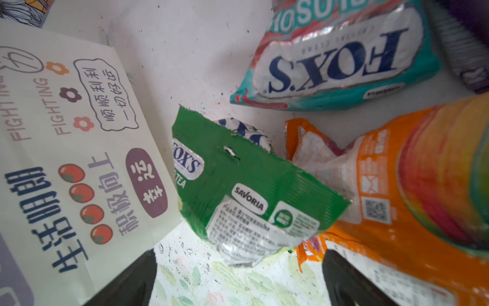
### To give the teal packet @ (336,60) more sideways clearance from the green packet @ (254,190), which way should the teal packet @ (336,60) be slid in the image, left or right?
A. right
B. left
A. right

### Measured horizontally, which is nearer the left border of the photo: the teal packet @ (336,60) or the green packet @ (254,190)?
A. the green packet
B. the teal packet
A. the green packet

### If the arm jogs its gripper a bit to the right in the camera image, does that move it away from or toward the big orange packet @ (413,180)?
A. away from
B. toward
B. toward

